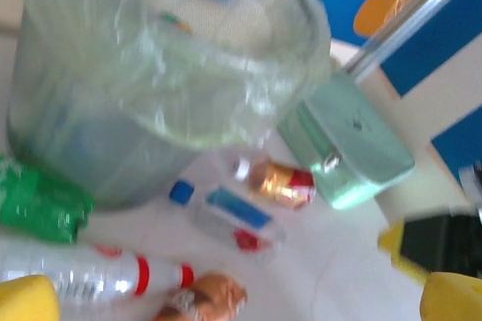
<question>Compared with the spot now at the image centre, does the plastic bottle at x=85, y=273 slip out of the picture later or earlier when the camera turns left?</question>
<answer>Later</answer>
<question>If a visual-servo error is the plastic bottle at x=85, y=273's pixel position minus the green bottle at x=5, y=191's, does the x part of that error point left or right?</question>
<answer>Right</answer>
